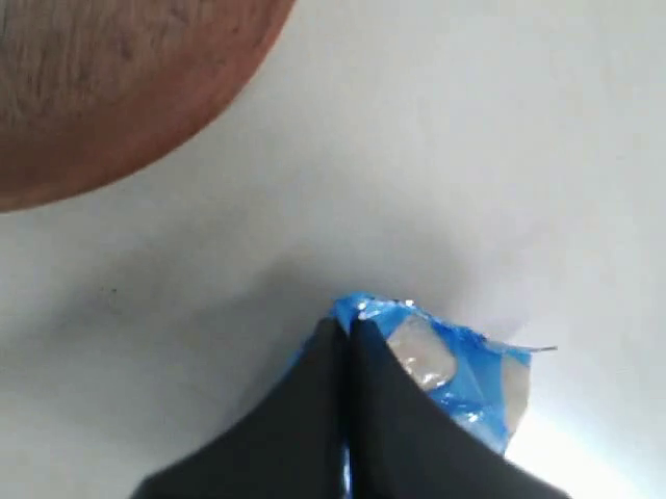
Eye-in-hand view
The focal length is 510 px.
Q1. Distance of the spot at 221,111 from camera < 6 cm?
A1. No.

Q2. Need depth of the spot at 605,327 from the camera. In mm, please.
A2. Around 257 mm.

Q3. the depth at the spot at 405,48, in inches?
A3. Around 6.1 in.

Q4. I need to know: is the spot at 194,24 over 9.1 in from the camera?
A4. No.

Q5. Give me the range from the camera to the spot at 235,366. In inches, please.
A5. Around 6.5 in.

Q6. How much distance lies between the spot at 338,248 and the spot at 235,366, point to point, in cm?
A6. Around 5.0 cm.

